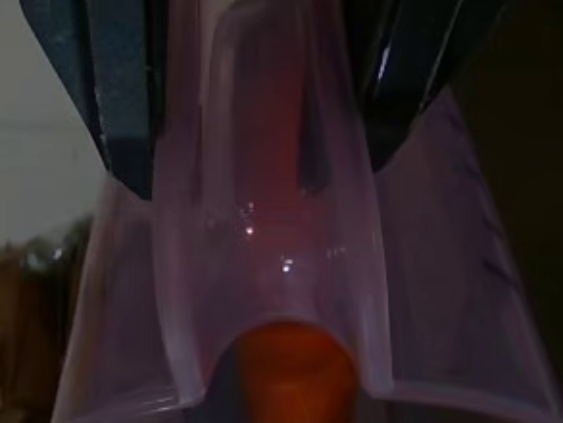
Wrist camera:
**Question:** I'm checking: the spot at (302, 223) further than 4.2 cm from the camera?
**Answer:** Yes

